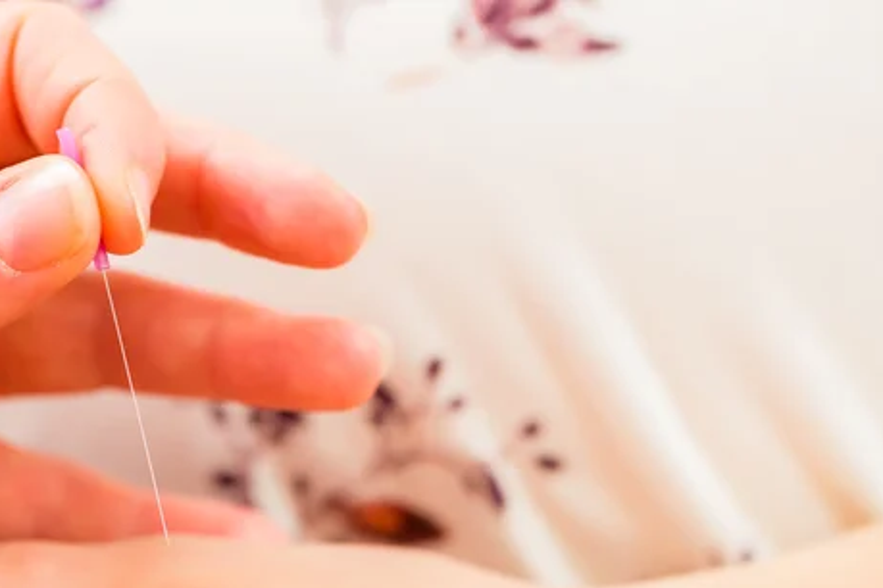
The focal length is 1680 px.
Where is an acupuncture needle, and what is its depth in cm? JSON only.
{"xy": [102, 268], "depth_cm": 23.4}
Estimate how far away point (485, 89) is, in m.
0.27
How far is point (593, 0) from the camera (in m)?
0.27
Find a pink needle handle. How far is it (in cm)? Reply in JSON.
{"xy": [75, 158], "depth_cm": 23.3}
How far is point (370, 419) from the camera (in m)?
0.29
